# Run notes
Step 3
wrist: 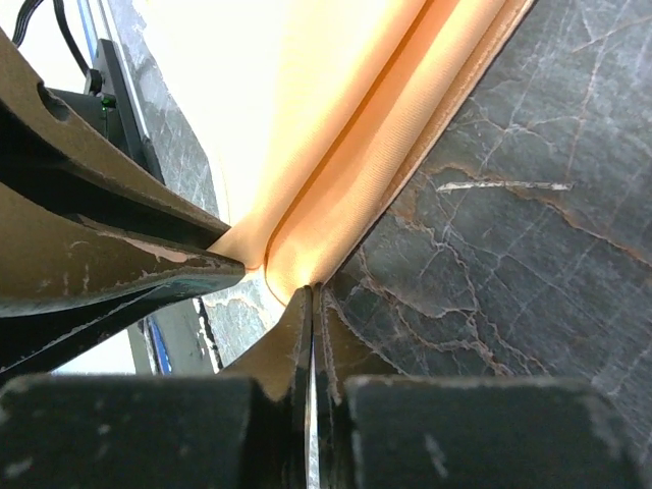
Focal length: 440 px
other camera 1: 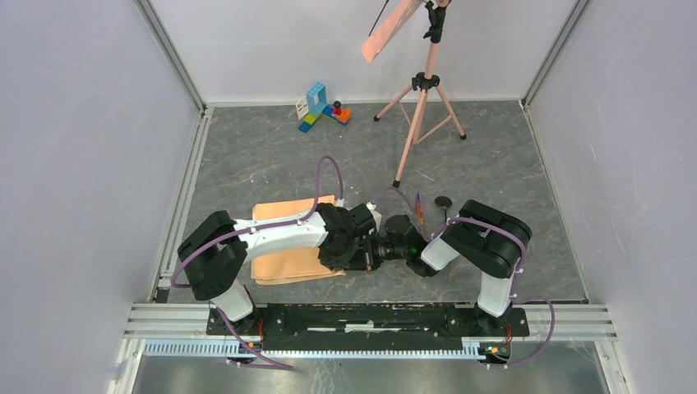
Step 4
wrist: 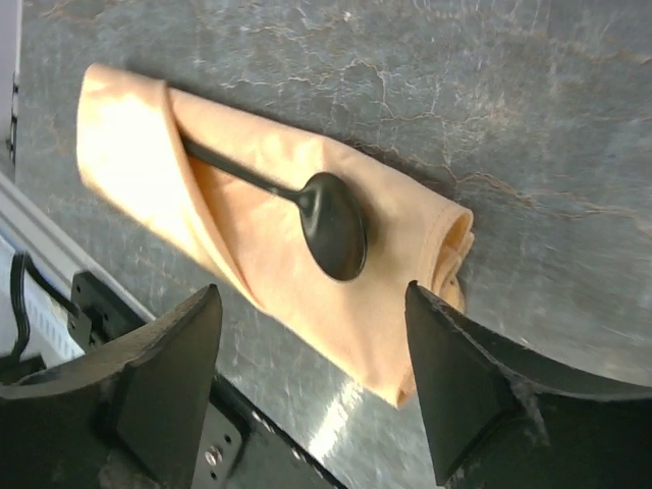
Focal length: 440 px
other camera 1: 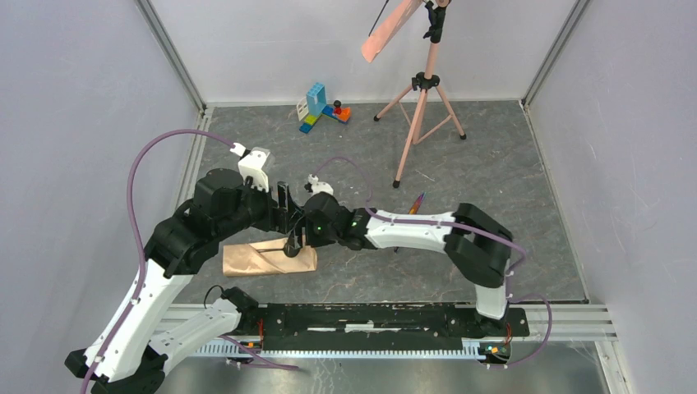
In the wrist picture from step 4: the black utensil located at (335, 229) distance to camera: 195 mm
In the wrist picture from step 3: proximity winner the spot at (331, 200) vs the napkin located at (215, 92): The spot at (331, 200)
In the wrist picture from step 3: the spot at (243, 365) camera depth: 83 mm
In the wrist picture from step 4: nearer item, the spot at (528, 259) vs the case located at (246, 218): The spot at (528, 259)
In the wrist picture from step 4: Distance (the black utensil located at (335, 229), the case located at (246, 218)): 64 mm
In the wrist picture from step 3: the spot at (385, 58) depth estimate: 124 mm
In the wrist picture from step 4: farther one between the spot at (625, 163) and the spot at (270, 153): The spot at (270, 153)
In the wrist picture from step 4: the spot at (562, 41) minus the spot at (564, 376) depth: 83 mm
